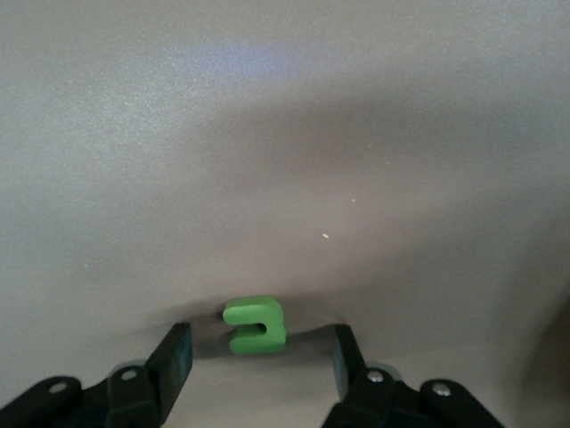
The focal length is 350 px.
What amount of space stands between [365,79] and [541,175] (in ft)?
0.254

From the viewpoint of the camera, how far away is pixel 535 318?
14.7 centimetres

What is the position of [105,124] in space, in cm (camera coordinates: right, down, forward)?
(-7.0, -3.5, 13.1)

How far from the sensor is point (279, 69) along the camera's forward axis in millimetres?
124

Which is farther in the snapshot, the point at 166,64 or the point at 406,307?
the point at 406,307

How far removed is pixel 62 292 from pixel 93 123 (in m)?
0.077

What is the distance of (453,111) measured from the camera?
4.96 inches

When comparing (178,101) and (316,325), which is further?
(316,325)

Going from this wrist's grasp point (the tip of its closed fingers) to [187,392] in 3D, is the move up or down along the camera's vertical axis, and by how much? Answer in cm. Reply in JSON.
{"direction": "down", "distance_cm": 2.5}

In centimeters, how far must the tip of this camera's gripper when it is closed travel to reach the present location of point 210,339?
2.6

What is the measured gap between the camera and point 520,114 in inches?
4.93

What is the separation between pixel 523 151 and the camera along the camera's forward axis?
129 millimetres

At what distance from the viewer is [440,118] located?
127mm

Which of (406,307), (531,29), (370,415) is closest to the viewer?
(370,415)

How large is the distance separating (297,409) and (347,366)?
62mm

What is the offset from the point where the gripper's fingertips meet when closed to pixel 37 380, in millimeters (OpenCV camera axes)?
(-109, 20, 1)

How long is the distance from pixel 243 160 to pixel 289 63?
3.9 cm

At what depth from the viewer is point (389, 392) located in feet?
0.342

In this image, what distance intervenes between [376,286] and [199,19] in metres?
0.123

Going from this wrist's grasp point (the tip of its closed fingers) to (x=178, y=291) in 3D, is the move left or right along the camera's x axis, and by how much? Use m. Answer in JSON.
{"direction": "left", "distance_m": 0.036}

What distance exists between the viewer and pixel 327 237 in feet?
0.460

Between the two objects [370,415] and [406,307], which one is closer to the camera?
[370,415]

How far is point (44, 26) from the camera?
123 millimetres

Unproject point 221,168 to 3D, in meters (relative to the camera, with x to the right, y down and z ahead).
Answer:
(-0.026, -0.018, 0.134)

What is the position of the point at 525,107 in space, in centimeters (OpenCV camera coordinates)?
(8.7, -3.9, 12.5)

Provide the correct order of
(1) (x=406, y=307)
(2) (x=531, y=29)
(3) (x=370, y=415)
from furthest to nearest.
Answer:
(1) (x=406, y=307)
(2) (x=531, y=29)
(3) (x=370, y=415)

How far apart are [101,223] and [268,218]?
70 mm
